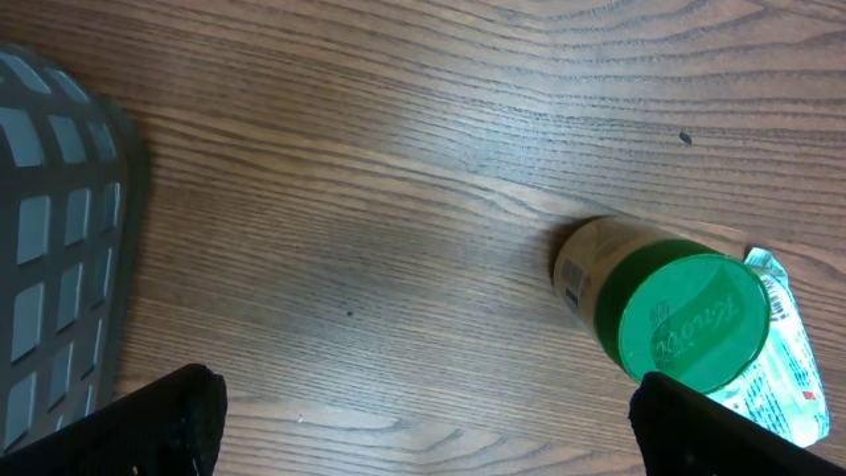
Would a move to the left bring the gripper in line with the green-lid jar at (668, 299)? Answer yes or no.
no

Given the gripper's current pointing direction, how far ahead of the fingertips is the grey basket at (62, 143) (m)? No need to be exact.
About 0.08 m along the axis.

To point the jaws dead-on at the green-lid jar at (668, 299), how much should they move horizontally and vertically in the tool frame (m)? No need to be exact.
Go 0.10 m to the right and 0.03 m down.

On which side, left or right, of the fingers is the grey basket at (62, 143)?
Should be left.

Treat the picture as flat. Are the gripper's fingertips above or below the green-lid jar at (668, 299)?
In the picture, the gripper's fingertips are below the green-lid jar at (668, 299).

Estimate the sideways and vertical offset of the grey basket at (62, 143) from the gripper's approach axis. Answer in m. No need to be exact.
The alignment correction needed for the grey basket at (62, 143) in the end effector's frame is 0.13 m to the left and 0.04 m up.

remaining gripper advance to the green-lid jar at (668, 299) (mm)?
76 mm along the approach axis.

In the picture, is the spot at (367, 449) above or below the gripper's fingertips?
In the picture, the spot at (367, 449) is below the gripper's fingertips.

